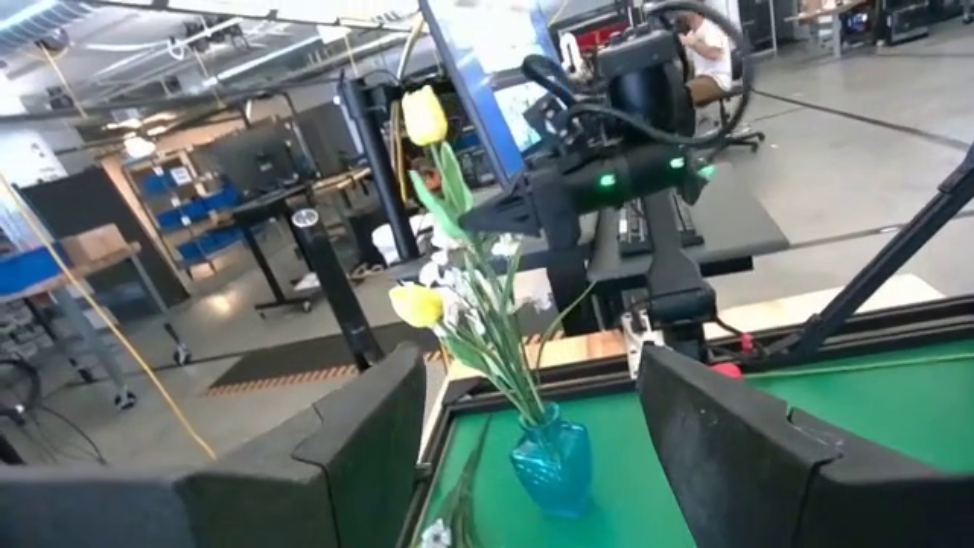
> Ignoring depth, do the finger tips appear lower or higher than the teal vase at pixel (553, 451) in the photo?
In the photo, the finger tips appear higher than the teal vase at pixel (553, 451).
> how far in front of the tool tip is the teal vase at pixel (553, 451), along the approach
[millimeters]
Roughly 315 millimeters ahead of the tips.
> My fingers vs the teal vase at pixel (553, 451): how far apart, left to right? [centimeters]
That's 5.2 centimeters to the right.
